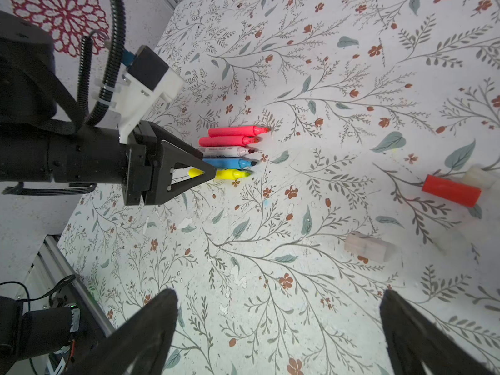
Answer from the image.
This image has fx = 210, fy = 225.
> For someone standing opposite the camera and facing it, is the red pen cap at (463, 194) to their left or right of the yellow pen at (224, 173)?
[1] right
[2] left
2
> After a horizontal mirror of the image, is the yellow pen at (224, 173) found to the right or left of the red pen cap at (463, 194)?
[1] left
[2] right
2
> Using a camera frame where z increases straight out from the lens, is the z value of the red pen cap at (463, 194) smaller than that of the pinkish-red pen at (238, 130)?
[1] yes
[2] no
1
